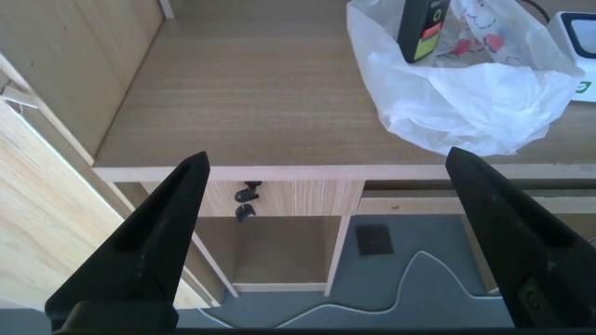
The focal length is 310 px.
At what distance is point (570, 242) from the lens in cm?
7.8

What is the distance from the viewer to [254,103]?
0.392 meters

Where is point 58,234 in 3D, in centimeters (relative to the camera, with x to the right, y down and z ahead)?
(-36.0, 8.4, 44.9)

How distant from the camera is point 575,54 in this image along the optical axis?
14.49 inches

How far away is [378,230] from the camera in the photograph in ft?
3.356

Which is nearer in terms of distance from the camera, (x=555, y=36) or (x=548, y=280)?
(x=548, y=280)

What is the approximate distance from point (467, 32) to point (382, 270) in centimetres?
71.4

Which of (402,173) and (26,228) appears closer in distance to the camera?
(402,173)

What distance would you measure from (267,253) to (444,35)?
0.652 m

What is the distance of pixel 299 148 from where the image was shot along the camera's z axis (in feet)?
1.150

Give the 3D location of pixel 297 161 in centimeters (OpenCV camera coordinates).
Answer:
(-0.2, -1.8, 33.9)

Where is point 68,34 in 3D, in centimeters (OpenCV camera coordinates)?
(-23.2, -14.5, 30.0)

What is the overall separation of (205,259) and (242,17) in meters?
0.519

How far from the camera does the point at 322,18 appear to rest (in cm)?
51.7

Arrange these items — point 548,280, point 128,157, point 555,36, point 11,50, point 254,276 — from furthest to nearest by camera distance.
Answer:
point 254,276 → point 555,36 → point 128,157 → point 11,50 → point 548,280

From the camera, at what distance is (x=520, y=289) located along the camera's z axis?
0.084 meters

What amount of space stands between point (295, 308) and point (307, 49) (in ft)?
2.328

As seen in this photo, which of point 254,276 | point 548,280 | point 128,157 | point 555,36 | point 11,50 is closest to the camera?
point 548,280

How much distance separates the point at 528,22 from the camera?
1.166ft

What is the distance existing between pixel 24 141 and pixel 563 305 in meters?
0.396

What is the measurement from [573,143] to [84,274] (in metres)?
0.487

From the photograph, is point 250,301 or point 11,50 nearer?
point 11,50

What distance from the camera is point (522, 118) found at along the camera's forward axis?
276 millimetres
